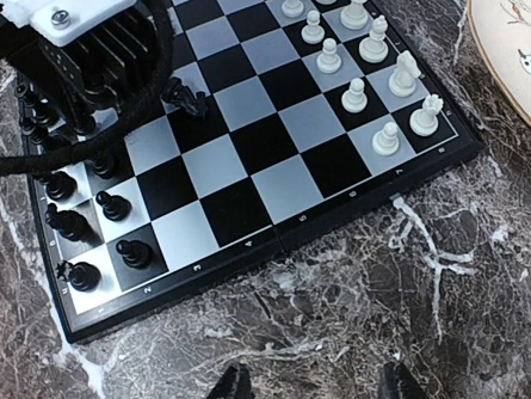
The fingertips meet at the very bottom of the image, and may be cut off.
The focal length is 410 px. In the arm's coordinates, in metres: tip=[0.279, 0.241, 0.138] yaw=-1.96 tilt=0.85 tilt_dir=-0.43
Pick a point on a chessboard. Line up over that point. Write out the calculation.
Chessboard: pixel (228, 190)
Going straight down, the gripper lands at: (306, 359)
Offset right in the image ≈ -0.046 m
Offset up in the image ≈ 0.094 m
Image right, in the arm's axes = (cos(yaw), sin(yaw)) = (cos(-1.96), sin(-1.96)) = (-0.379, -0.925)
Image up, in the arm's axes = (-sin(yaw), cos(yaw)) = (0.925, -0.379)
Move = offset right × image right + offset up × image up = -0.046 × (-0.379, -0.925) + 0.094 × (0.925, -0.379) = (0.104, 0.007) m
New position = tip + move = (0.279, 0.241) + (0.104, 0.007) = (0.383, 0.248) m
Length of the move = √(0.104² + 0.007²) = 0.104 m
Lined up to begin with (within 0.02 m)? 0.104 ≥ 0.02, so no
